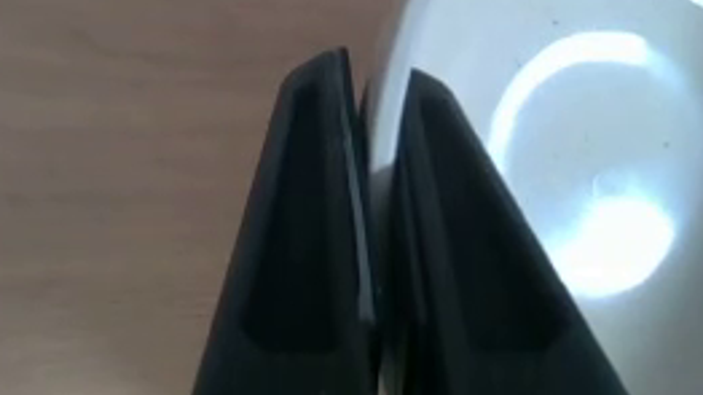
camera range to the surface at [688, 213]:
18.2 centimetres
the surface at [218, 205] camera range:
17.2 centimetres
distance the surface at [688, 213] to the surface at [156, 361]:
11.0 centimetres
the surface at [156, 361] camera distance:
16.2 centimetres
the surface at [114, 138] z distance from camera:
16.6 centimetres
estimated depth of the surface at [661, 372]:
17.7 centimetres
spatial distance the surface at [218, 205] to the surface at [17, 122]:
4.1 centimetres
